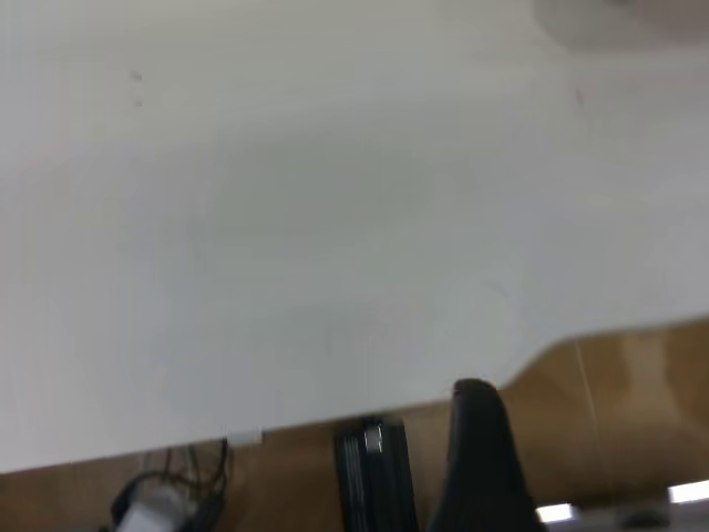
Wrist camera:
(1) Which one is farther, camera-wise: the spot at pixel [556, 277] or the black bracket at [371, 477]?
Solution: The black bracket at [371, 477]
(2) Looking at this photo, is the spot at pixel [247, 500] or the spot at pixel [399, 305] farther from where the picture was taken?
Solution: The spot at pixel [247, 500]
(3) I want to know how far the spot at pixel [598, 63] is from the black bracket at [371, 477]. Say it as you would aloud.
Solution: Ninety-two centimetres
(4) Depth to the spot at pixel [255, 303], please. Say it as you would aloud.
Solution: Forty-one centimetres
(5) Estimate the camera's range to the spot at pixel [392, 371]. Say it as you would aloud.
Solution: Forty centimetres
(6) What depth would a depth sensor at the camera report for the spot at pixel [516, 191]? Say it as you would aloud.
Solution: Forty-three centimetres
